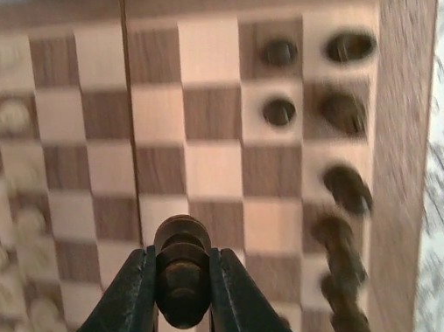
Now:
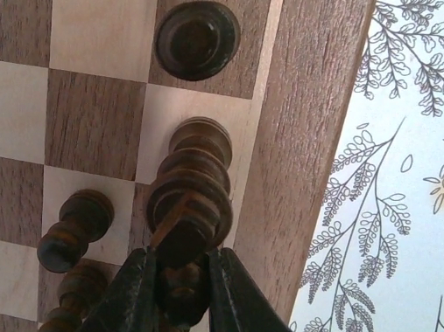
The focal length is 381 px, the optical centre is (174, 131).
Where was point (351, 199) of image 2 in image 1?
[433, 296]
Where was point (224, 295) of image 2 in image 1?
on the gripper
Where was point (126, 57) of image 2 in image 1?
[288, 243]
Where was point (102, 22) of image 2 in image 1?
[272, 227]
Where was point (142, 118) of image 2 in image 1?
[301, 273]
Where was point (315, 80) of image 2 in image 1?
[397, 246]
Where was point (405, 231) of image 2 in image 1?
out of view
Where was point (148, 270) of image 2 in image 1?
on the gripper
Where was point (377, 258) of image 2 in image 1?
out of view
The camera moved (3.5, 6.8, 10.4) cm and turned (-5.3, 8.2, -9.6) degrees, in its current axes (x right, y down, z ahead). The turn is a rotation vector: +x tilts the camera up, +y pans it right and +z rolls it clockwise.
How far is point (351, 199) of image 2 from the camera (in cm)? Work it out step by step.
In image 1: (433, 296)
Lens distortion: small
Corrected for the turn = (433, 296) rotated by (5.3, -8.2, 9.6) degrees = (328, 277)
Shift in y = 277 − 199 = 78 px
Pixels from centre = 277 − 131 = 146 px
Depth = (focal length × move down − pixels from centre × move ahead) / shift = (381 × 6.8 − 146 × 10.4) / 78 = (2590.8 − 1518.4) / 78 = 1072.4 / 78 = 13.7 cm
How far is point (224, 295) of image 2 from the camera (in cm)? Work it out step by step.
In image 1: it moves with the camera, so can't triangulate
Estimated depth ≈ 6.7 cm
